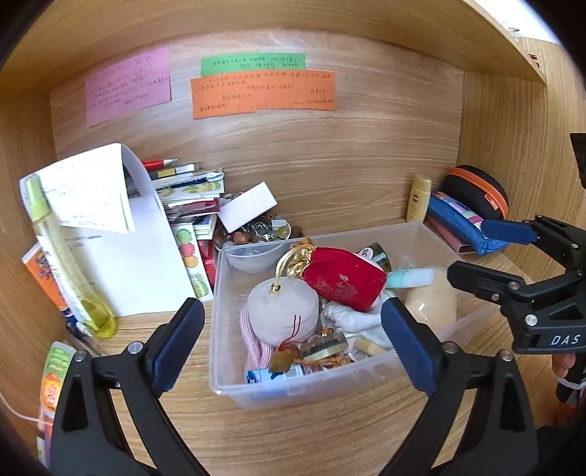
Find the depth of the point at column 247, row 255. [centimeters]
25.8 cm.

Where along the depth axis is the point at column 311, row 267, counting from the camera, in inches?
The depth is 7.8 in.

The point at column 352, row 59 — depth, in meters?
Roughly 0.260 m from the viewpoint.

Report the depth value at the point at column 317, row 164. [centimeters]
34.4 cm or so.

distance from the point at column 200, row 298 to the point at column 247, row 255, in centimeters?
Looks like 8.8 cm.

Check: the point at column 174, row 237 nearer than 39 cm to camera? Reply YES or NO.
YES.

